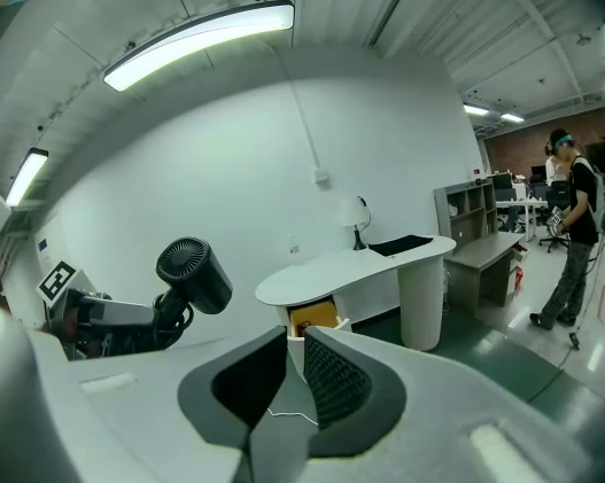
the spot at pixel column 189, row 302 depth estimate:
189 mm
the spot at pixel column 404, row 173 camera range:
1284 mm
the spot at pixel column 162, row 197 z distance from camera:
1131 mm
distant one of the spot at pixel column 181, row 114, the spot at pixel column 436, row 267:
the spot at pixel column 181, row 114
